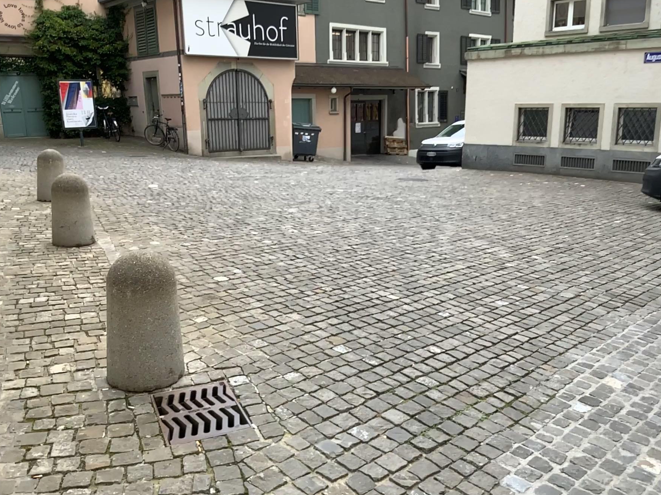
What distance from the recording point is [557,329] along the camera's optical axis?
4386 mm

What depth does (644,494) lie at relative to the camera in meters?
2.53

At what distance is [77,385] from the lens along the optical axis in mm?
3110

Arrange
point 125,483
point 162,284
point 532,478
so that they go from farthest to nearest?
point 162,284 > point 532,478 > point 125,483

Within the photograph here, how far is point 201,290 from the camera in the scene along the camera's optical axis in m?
4.63

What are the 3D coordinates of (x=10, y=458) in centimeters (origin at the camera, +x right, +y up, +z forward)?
(-132, -87, 247)

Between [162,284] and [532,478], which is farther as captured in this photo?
[162,284]

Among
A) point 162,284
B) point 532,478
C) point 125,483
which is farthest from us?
point 162,284

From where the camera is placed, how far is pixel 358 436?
2754 millimetres

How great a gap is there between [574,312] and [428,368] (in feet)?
6.06

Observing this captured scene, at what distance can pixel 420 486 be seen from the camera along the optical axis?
95.6 inches

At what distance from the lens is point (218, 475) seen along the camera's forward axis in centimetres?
240

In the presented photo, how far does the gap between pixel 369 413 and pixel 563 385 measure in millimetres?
1262

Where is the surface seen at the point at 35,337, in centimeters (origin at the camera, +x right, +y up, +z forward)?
(-183, -56, 371)

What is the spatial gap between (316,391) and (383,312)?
139 centimetres

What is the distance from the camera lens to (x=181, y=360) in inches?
129

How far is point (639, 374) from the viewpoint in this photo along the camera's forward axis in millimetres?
3755

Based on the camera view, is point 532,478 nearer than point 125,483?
No

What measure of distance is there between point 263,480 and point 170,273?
1.15m

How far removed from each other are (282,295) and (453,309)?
1316 mm

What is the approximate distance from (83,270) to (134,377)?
2284 millimetres

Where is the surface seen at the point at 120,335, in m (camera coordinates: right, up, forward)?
(-1.05, -0.44, 2.98)
